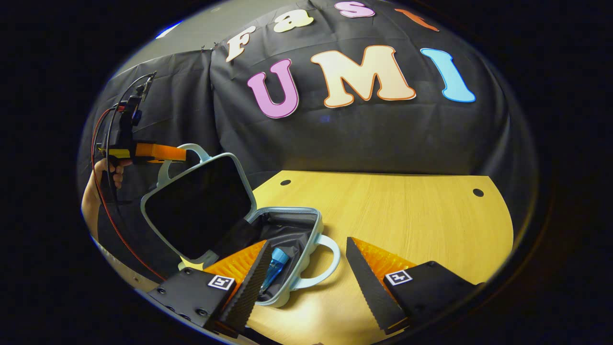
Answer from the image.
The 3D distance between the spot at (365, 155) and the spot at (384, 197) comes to 236 millimetres.
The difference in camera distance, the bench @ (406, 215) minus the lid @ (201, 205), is 86 millimetres.
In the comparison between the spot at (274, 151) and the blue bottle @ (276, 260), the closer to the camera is the blue bottle @ (276, 260).
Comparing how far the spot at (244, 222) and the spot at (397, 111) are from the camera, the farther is the spot at (397, 111).
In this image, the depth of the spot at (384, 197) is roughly 494 millimetres.
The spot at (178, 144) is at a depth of 688 millimetres.
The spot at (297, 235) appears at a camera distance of 414 millimetres.
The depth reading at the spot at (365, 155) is 639 millimetres.
